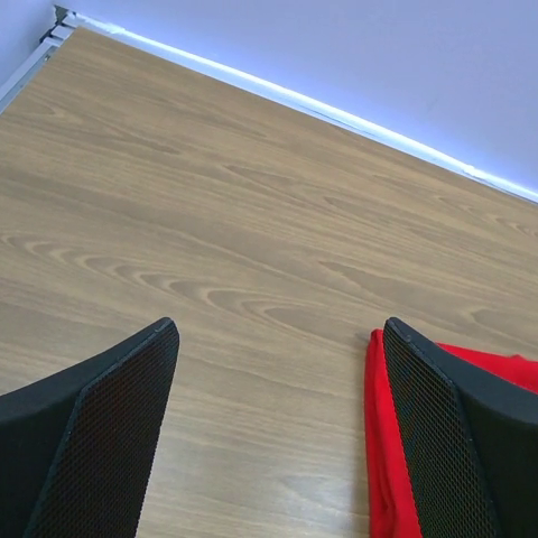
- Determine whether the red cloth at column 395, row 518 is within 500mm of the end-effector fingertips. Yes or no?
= yes
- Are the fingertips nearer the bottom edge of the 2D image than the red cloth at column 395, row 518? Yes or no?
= no
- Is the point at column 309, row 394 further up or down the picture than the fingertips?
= down
